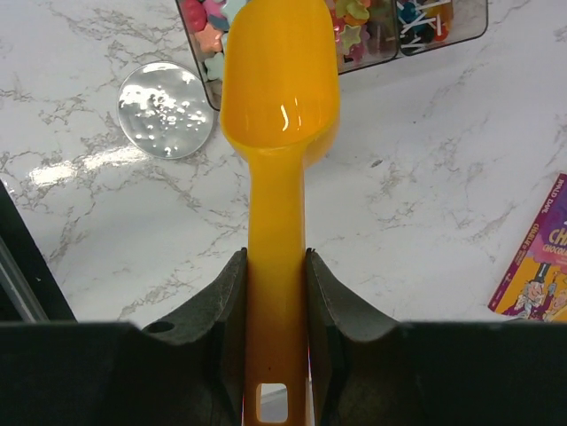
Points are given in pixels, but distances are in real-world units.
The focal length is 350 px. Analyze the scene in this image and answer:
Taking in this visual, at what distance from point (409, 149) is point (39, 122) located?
36.1 centimetres

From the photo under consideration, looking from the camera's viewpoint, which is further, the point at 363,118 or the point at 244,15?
the point at 363,118

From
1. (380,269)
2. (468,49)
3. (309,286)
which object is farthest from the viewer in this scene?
(380,269)

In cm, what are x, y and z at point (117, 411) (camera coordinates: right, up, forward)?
(-1.7, -2.0, 3.5)

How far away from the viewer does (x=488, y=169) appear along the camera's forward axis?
399 mm

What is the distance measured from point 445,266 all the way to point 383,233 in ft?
0.344

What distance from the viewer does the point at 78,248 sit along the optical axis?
35.1cm

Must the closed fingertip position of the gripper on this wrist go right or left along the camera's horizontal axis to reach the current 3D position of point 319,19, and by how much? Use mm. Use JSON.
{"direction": "right", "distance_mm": 23}

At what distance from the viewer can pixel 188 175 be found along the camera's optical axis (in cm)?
34.3

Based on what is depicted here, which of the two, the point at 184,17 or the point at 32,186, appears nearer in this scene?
the point at 184,17

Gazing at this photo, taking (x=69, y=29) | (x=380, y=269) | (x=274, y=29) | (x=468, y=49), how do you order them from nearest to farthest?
(x=274, y=29) < (x=69, y=29) < (x=468, y=49) < (x=380, y=269)

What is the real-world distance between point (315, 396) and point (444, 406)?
7.3 cm

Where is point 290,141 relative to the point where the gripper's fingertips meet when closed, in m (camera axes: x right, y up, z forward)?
(0.006, 0.058, 0.029)

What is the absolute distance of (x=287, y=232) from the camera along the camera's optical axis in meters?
0.132

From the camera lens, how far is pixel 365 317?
3.18 inches

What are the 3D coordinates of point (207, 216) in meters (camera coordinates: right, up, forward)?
(-0.077, -0.002, 0.362)

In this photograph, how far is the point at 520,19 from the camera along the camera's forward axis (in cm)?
34.4

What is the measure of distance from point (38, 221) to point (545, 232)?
577 millimetres

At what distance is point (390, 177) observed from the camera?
0.382 meters

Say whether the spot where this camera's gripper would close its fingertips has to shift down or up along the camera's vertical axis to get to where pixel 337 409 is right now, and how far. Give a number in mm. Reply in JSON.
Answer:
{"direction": "down", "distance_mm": 19}

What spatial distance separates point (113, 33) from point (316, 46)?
0.664 feet

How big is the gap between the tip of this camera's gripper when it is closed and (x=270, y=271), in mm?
23

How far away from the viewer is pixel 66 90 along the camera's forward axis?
299 millimetres

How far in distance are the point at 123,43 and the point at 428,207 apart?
35.4cm

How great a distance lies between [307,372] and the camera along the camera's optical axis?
0.119 meters

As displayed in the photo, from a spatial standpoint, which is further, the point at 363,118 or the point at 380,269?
the point at 380,269

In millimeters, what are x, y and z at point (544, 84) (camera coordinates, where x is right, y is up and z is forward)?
(286, 141, 374)
